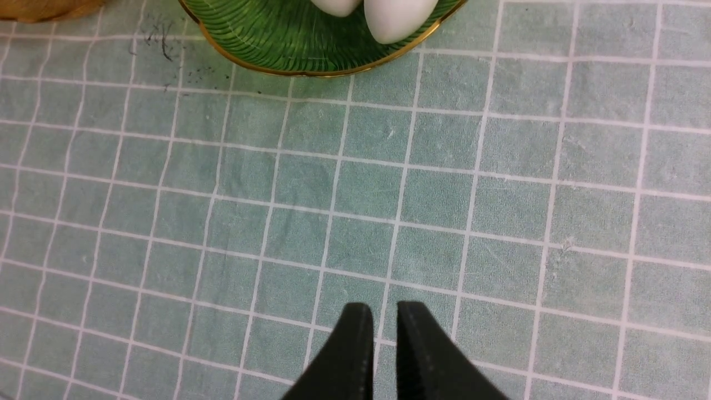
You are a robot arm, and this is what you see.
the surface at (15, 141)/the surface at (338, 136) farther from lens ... surface at (15, 141)
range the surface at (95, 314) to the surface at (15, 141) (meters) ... 0.180
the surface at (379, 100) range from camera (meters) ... 0.357
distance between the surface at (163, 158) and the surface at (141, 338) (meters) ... 0.141
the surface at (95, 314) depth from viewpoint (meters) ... 0.404
